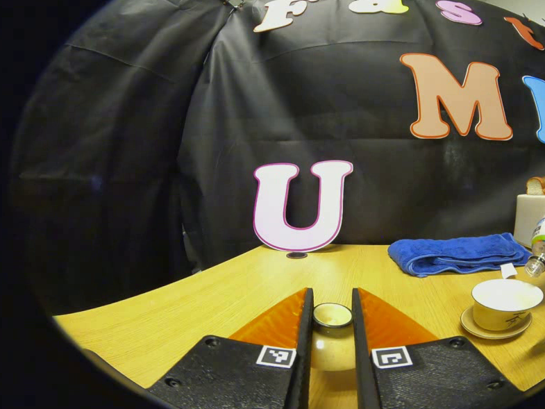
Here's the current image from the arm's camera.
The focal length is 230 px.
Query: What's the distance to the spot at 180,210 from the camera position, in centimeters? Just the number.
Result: 68.9
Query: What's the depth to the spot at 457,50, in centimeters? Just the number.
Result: 35.0
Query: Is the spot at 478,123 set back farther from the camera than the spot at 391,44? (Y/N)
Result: N
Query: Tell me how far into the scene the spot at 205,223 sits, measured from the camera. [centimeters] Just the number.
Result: 68.6
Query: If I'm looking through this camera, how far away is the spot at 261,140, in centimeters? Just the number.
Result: 67.4
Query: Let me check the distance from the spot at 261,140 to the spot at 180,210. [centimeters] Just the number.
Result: 36.3
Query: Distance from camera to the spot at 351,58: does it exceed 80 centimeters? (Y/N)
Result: N
